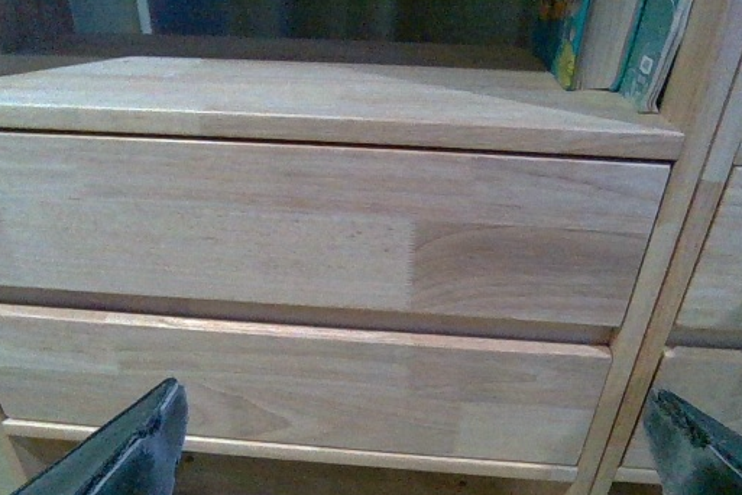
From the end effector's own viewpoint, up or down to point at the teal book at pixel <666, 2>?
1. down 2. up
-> 2
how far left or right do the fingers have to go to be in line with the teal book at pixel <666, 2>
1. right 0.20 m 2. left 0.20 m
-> 1
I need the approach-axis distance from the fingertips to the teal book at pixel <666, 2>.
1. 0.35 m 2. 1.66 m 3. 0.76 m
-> 1
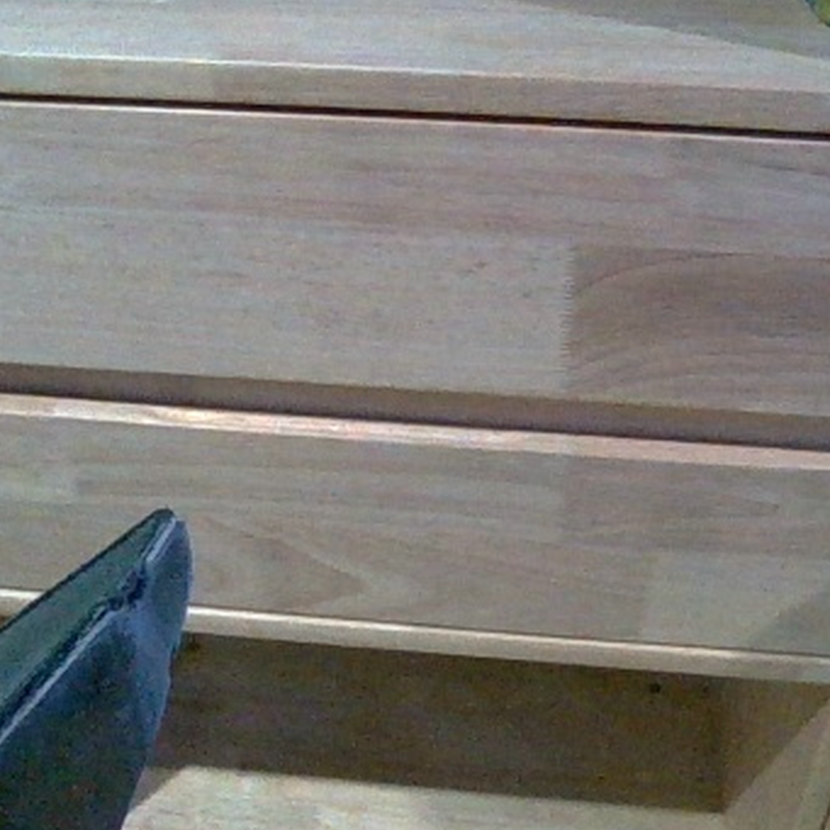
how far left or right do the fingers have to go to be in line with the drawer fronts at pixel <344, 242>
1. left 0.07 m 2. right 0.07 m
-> 1
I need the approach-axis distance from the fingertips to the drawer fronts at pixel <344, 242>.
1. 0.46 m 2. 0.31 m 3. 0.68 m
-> 2
